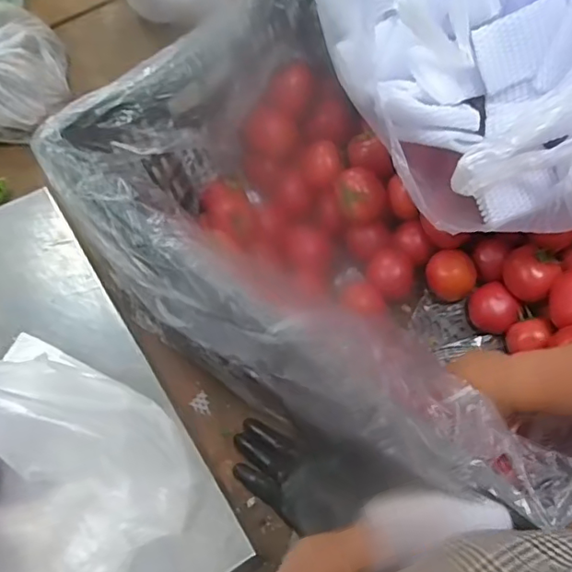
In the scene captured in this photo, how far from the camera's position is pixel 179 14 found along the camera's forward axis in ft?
3.275

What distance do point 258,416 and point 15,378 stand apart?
27.0cm

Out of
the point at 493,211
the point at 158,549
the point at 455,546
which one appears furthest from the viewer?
the point at 493,211

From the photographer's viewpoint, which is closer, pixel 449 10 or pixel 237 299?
pixel 237 299

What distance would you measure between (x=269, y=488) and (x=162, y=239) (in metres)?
0.289

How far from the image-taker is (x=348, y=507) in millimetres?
592

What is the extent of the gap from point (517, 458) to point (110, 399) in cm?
35.0

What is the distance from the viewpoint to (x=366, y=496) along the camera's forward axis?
1.933 feet

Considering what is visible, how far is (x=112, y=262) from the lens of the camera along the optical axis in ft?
1.987

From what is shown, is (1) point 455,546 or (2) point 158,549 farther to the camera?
(2) point 158,549

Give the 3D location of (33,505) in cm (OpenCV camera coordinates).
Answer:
(-21.7, 20.0, 53.8)

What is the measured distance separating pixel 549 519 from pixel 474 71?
18.08 inches

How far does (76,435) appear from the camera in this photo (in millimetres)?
473

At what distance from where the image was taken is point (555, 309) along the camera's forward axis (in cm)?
60.8

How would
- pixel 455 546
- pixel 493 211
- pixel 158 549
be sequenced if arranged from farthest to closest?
pixel 493 211, pixel 158 549, pixel 455 546

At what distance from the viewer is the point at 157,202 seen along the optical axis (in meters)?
0.626

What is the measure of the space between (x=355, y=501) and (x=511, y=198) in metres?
0.372

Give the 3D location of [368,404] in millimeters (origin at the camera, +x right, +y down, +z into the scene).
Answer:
(69, 97, 437)

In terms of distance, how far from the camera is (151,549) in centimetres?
49.6

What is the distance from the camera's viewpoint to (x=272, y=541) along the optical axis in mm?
606

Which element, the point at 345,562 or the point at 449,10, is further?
the point at 449,10

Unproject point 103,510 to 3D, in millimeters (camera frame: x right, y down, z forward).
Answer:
(-155, 203, 520)

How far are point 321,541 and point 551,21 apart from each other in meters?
0.537
